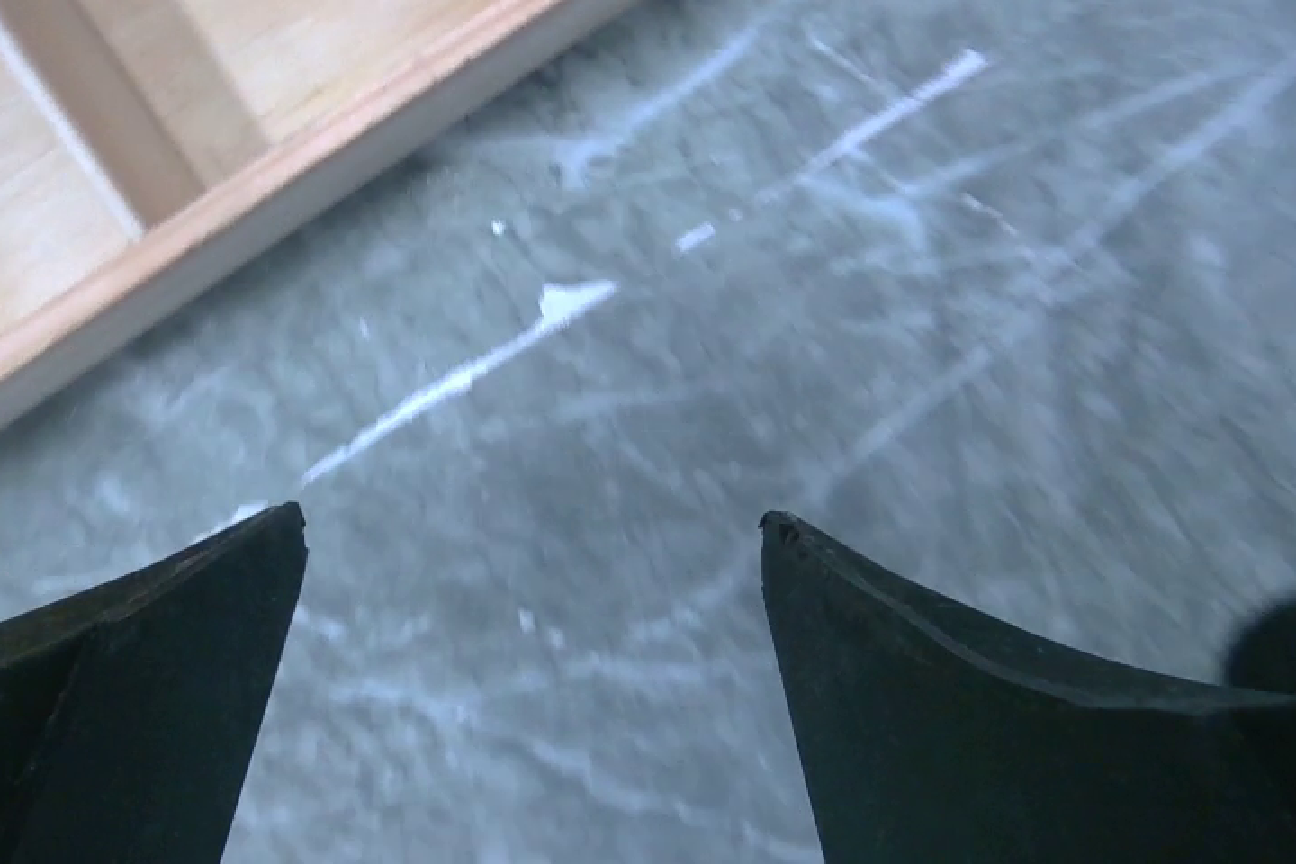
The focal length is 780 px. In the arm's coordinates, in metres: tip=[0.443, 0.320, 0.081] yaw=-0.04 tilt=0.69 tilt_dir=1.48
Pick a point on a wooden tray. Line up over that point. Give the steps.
Wooden tray: pixel (56, 189)
Where the gripper would land: (527, 451)
Error right in the picture ≈ -0.117 m
Error up in the picture ≈ 0.069 m
Picture right, in the arm's axes = (cos(yaw), sin(yaw)) = (cos(-0.04), sin(-0.04)) = (0.999, -0.040)
Picture up, in the arm's axes = (-sin(yaw), cos(yaw)) = (0.040, 0.999)
Move = error right × picture right + error up × picture up = -0.117 × (0.999, -0.040) + 0.069 × (0.040, 0.999) = (-0.114, 0.074) m
New position = tip + move = (0.443, 0.320) + (-0.114, 0.074) = (0.329, 0.394) m
Length of the move = √((-0.114)² + 0.074²) = 0.136 m
Lined up to begin with (within 0.02 m)? 0.136 ≥ 0.02, so no
